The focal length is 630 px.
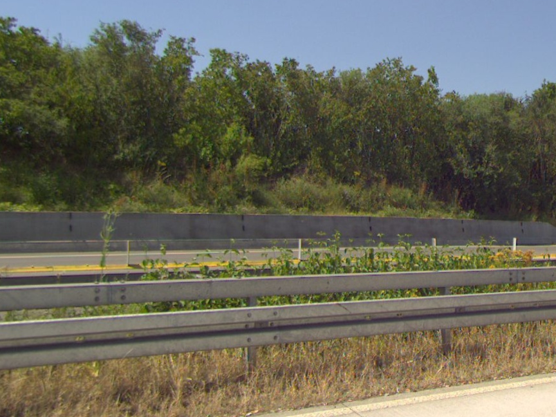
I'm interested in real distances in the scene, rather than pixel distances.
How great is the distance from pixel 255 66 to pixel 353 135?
5.43 metres

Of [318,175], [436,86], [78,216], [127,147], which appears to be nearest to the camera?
[78,216]

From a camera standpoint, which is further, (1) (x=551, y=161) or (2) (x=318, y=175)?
(1) (x=551, y=161)

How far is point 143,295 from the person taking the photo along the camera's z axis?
5.30m

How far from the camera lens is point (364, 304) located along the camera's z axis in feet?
18.4

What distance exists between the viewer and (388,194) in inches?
1010

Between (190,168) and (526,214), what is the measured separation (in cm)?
1721

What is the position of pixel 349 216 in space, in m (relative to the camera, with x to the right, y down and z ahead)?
(2.66, 0.29, 23.53)

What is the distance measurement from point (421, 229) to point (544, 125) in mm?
11455

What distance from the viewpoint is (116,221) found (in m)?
20.3

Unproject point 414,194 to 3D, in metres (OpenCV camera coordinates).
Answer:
(5.80, -0.61, 26.48)

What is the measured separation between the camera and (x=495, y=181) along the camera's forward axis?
31712 millimetres

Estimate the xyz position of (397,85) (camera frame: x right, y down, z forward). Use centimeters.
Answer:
(562, -562, 2953)

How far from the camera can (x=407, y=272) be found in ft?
19.9

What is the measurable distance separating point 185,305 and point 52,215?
47.0 feet

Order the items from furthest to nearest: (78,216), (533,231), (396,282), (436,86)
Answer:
1. (533,231)
2. (436,86)
3. (78,216)
4. (396,282)

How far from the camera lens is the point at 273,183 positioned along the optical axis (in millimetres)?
24032

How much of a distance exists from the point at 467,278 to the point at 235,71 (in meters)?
20.4

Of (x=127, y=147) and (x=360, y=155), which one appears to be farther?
(x=360, y=155)

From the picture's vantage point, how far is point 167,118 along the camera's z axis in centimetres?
2492

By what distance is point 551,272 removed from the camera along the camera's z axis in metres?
6.62

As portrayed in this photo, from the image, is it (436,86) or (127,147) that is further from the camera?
(436,86)

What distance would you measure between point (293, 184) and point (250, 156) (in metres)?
2.21
